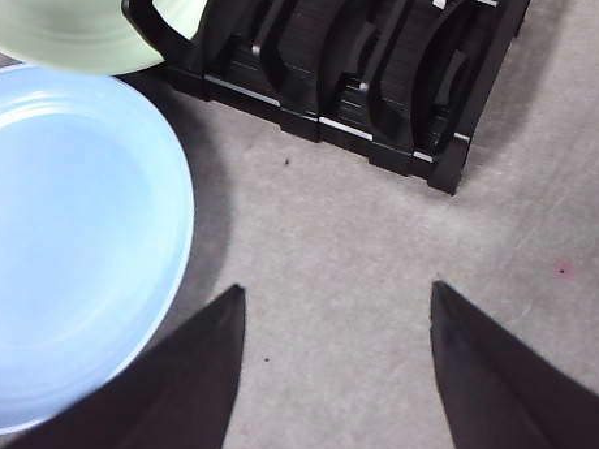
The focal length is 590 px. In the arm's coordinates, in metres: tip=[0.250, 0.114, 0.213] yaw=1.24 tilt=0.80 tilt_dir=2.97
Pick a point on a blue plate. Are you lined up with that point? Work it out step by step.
Blue plate: pixel (51, 197)
Spot straight below the gripper: (392, 371)
Gap right in the image ~ -0.192 m
Gap up in the image ~ 0.094 m
Image right, in the arm's axes = (cos(yaw), sin(yaw)) = (cos(1.24), sin(1.24)) = (0.325, 0.946)
Image up, in the arm's axes = (-sin(yaw), cos(yaw)) = (-0.946, 0.325)
Move = gap right * image right + gap up * image up = -0.192 * (0.325, 0.946) + 0.094 * (-0.946, 0.325) = (-0.151, -0.151) m
New position = tip + move = (0.250, 0.114) + (-0.151, -0.151) = (0.099, -0.037) m
Distance to move = sqrt((-0.151)**2 + (-0.151)**2) = 0.214 m
Lined up (within 0.02 m)? 0.214 >= 0.02, so no
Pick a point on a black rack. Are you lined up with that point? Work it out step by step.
Black rack: pixel (374, 60)
Spot straight below the gripper: (392, 371)
Gap right in the image ~ 0.001 m
Gap up in the image ~ 0.127 m
Image right, in the arm's axes = (cos(yaw), sin(yaw)) = (cos(1.24), sin(1.24)) = (0.325, 0.946)
Image up, in the arm's axes = (-sin(yaw), cos(yaw)) = (-0.946, 0.325)
Move = gap right * image right + gap up * image up = 0.001 * (0.325, 0.946) + 0.127 * (-0.946, 0.325) = (-0.120, 0.042) m
New position = tip + move = (0.250, 0.114) + (-0.120, 0.042) = (0.130, 0.156) m
Distance to move = sqrt((-0.120)**2 + 0.042**2) = 0.127 m
Lined up (within 0.02 m)? 0.127 >= 0.02, so no
